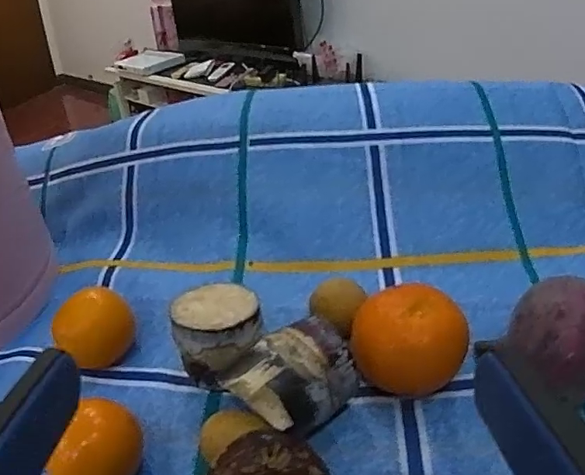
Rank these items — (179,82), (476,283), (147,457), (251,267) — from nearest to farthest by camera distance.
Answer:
(147,457) < (476,283) < (251,267) < (179,82)

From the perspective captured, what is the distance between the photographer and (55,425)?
0.091 m

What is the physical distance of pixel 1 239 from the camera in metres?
0.217

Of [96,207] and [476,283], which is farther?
[96,207]

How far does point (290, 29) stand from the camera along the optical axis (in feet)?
5.241

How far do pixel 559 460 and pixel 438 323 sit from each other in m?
0.105

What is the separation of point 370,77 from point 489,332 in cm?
155.4

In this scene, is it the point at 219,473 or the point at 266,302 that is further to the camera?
the point at 266,302

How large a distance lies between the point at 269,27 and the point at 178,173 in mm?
1562

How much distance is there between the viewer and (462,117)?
280 mm

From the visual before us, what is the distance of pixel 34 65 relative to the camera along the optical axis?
369.5cm

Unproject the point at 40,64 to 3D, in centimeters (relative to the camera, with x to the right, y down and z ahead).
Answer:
(-232.3, -158.6, 373.7)

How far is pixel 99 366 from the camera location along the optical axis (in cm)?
20.0

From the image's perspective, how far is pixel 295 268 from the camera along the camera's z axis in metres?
0.253

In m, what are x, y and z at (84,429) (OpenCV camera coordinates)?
(-0.072, 0.068, 0.145)

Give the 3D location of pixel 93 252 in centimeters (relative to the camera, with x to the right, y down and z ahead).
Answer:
(-12.5, 1.1, 28.1)

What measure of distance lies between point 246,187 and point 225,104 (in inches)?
2.77

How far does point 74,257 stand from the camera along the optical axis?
0.284 metres

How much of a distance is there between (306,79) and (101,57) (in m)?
2.320

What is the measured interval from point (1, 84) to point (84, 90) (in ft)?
2.782

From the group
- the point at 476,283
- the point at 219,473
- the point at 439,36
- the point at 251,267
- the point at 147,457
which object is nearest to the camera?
the point at 219,473

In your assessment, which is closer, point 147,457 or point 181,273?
point 147,457

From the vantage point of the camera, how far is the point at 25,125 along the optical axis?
10.344ft
